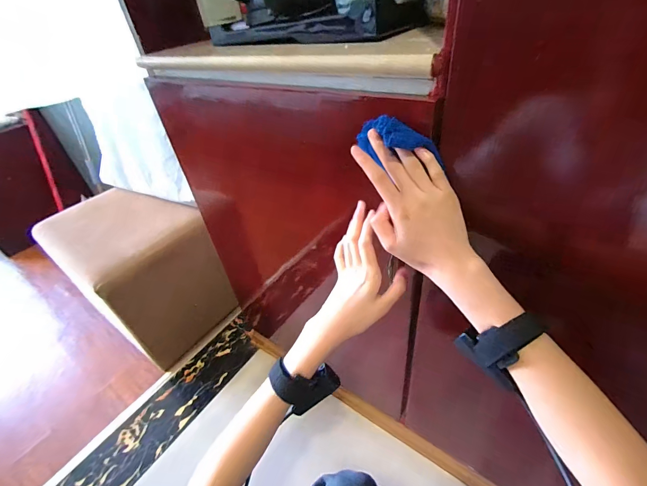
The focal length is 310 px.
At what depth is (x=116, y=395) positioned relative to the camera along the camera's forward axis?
1.124m

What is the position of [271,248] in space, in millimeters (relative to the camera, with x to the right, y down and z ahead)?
(-225, 24, 1362)

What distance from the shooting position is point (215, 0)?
24.52 inches

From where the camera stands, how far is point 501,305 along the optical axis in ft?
0.993

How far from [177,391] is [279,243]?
66.3 centimetres

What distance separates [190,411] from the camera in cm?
100.6

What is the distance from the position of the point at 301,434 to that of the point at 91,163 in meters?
1.455

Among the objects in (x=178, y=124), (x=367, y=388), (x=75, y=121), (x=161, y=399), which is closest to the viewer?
(x=178, y=124)

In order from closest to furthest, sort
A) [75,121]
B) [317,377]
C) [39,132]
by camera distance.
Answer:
[317,377]
[75,121]
[39,132]

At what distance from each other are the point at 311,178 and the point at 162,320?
81.0cm

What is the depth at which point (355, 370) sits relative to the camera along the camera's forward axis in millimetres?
953

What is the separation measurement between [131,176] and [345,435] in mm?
1124

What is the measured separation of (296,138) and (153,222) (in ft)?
2.042

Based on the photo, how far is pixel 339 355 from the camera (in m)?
0.970

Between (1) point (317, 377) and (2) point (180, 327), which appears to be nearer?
(1) point (317, 377)

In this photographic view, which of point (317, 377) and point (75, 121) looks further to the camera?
point (75, 121)

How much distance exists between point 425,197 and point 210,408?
101.5 cm

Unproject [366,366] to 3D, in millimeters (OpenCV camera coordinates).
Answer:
(131, 373, 947)

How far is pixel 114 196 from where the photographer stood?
1.179 metres

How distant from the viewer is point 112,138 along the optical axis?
106.2 cm

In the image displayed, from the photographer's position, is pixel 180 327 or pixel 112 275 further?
pixel 180 327

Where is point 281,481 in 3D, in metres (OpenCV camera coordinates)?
(-0.112, 0.632, 0.829)

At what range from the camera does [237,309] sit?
1.306 m
